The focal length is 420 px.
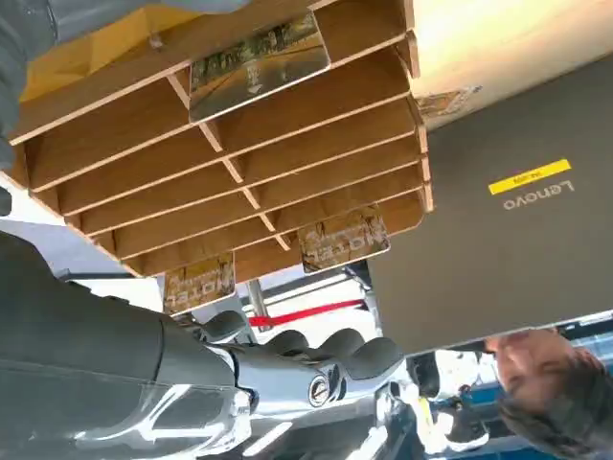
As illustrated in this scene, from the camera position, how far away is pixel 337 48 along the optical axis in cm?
18.6

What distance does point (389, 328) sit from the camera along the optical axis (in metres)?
0.422

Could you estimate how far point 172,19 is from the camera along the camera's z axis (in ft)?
0.577

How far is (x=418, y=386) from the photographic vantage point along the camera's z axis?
216.6cm

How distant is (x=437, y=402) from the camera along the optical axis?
224.4cm

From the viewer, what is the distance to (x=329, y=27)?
0.191 metres

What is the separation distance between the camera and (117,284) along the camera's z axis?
3012 millimetres
